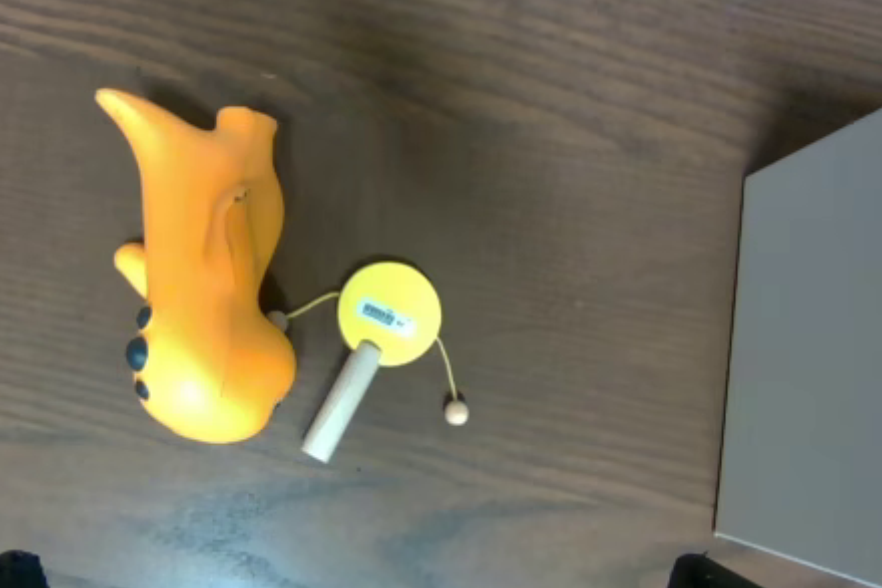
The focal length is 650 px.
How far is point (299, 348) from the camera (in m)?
0.32
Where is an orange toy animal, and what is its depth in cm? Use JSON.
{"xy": [209, 354], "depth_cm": 25.2}
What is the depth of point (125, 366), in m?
0.31
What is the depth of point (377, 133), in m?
0.33
